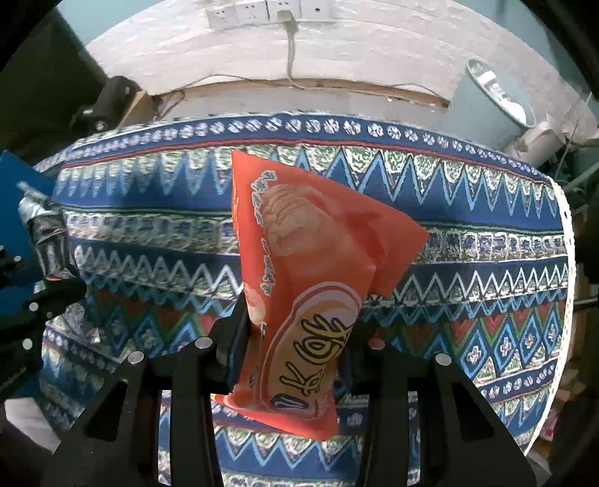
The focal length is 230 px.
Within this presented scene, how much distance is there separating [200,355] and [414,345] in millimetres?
136

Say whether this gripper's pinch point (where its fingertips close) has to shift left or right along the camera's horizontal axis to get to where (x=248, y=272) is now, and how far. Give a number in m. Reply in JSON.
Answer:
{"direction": "left", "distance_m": 0.018}

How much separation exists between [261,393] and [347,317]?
5.0 centimetres

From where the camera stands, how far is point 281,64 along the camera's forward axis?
0.557 metres

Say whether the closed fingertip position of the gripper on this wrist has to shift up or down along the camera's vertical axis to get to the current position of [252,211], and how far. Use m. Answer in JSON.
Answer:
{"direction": "up", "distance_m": 0.049}

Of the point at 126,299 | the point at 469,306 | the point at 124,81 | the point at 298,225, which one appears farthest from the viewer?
the point at 124,81

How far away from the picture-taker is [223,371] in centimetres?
6.8

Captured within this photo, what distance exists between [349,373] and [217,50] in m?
0.806

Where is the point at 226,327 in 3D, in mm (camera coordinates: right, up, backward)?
(-26, -34, -87)

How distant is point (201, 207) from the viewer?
156 mm

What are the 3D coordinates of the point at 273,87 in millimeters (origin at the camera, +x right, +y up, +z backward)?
(-54, 513, -641)

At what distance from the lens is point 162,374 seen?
0.062 m

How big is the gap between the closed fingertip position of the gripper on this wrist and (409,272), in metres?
0.080

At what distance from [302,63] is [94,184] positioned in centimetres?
66.3

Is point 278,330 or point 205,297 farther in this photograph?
point 205,297

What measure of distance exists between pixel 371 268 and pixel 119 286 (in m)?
0.187

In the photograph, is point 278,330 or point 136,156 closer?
point 278,330

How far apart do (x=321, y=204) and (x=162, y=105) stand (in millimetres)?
945

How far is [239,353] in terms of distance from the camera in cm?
7.8

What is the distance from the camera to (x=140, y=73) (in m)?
0.535

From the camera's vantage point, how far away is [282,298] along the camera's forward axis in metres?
0.076

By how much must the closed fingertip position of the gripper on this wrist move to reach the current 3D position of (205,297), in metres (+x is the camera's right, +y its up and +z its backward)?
(-0.059, -0.001, -0.019)

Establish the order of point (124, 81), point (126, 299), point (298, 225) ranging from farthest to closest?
1. point (124, 81)
2. point (126, 299)
3. point (298, 225)

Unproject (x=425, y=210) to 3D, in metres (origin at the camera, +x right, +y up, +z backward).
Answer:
(0.095, 0.022, -0.141)

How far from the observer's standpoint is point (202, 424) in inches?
1.66

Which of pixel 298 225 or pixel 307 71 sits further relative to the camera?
pixel 307 71

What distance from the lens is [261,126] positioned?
0.475 feet
